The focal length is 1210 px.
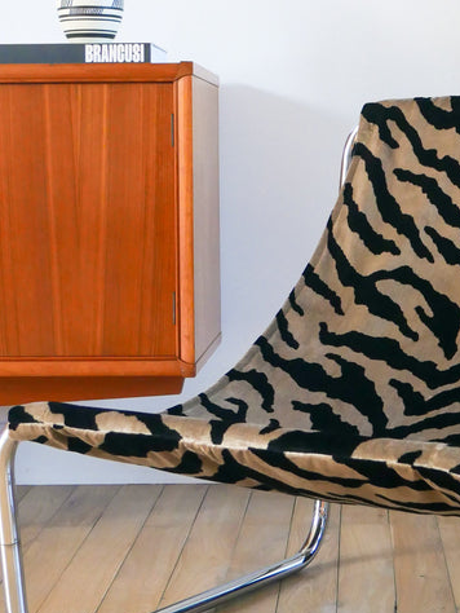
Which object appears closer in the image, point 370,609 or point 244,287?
point 370,609

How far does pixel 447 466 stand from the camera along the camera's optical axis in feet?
3.70

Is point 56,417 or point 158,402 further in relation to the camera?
point 158,402

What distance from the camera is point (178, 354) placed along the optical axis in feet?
6.61

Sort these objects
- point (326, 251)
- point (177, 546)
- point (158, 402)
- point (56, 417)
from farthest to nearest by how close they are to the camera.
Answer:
point (158, 402), point (177, 546), point (326, 251), point (56, 417)

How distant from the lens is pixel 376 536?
6.89ft

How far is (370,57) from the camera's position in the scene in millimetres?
2349

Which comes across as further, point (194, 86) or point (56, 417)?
point (194, 86)

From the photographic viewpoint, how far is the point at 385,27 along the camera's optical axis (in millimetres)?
2336

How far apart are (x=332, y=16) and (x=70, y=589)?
3.84 ft

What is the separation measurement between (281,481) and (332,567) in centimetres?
75

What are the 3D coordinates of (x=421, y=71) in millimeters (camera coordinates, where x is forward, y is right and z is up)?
(2342, 379, 464)

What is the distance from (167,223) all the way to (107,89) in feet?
0.78

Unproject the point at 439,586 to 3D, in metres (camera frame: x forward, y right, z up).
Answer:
(1.86, 0.32, -0.42)

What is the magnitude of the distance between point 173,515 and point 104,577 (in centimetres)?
33

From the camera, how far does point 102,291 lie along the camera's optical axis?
6.61ft

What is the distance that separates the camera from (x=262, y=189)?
2413 millimetres

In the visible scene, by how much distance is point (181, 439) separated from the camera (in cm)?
127

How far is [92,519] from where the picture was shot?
2.28 meters

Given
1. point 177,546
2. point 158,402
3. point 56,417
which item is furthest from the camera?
point 158,402

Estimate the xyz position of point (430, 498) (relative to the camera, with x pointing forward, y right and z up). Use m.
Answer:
(1.19, 0.20, -0.19)

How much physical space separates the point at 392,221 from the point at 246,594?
0.59 metres

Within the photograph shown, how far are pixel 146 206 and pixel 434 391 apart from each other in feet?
2.05
